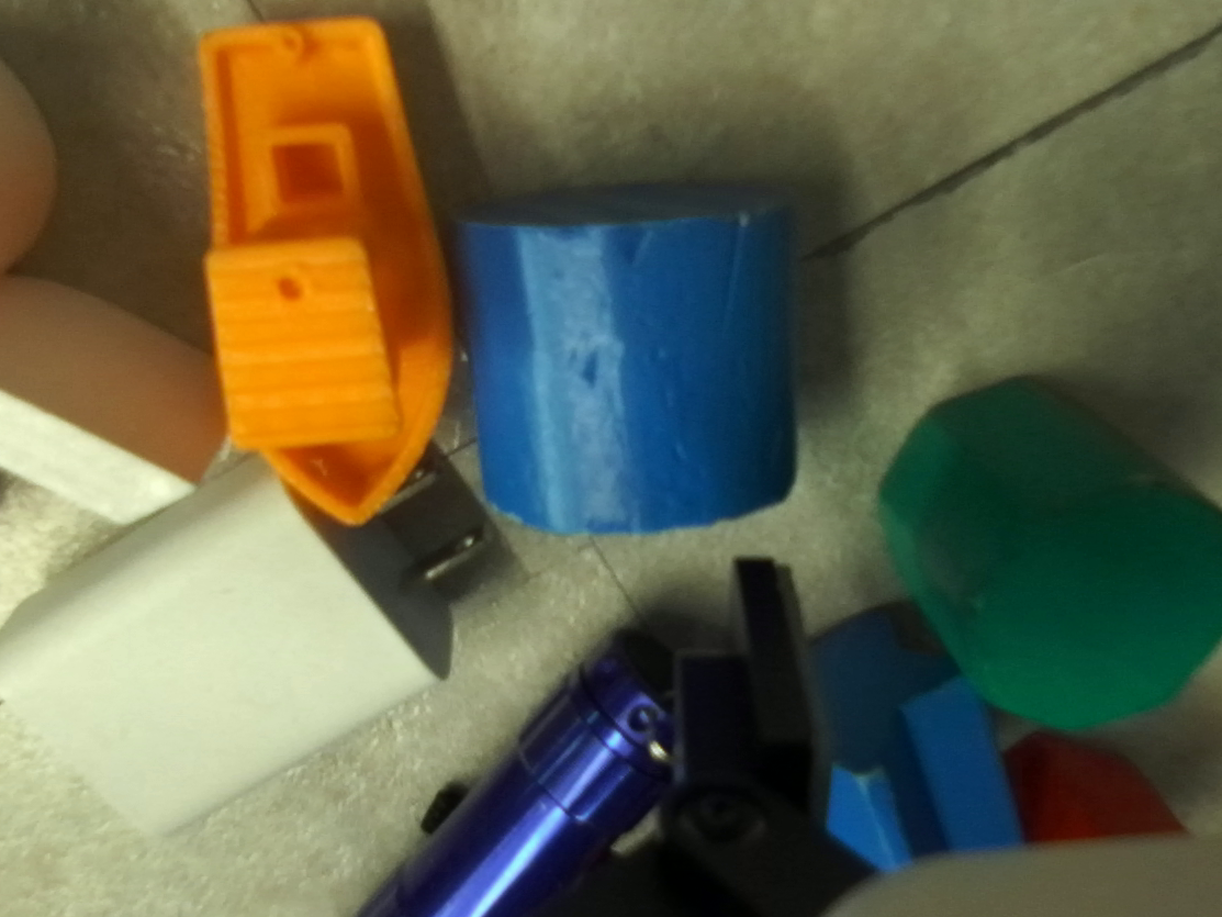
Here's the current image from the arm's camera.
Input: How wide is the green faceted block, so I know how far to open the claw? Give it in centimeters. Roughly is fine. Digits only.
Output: 5
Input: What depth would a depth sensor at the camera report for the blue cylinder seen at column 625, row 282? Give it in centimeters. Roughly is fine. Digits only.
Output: 14
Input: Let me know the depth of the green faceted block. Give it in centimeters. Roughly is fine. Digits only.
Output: 15
